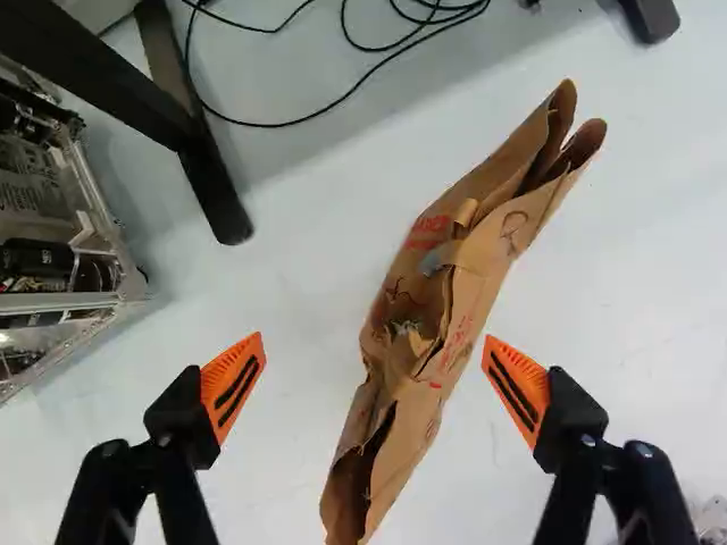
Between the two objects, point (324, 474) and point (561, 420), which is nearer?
point (561, 420)

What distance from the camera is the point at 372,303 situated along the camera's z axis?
53.3 cm

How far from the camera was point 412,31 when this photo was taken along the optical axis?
0.53m

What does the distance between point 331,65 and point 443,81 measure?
0.23 metres

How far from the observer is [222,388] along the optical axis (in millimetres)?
128

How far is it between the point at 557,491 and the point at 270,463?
61.8 centimetres

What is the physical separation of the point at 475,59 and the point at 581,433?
2.130 ft

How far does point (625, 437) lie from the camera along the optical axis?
1.577 ft

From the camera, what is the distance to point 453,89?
1.705 ft

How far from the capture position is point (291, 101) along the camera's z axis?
55.4cm

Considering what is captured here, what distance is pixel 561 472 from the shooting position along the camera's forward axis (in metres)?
0.09

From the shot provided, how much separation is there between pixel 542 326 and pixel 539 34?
557 mm

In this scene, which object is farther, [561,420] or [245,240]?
[245,240]

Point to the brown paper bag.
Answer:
[416, 301]

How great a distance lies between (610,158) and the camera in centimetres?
48.9

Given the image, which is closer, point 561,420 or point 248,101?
point 561,420

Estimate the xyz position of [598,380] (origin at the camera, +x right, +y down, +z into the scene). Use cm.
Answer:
(40.6, 17.6, 48.8)

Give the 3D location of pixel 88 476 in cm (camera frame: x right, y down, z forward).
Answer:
(-10.1, 6.7, 9.0)
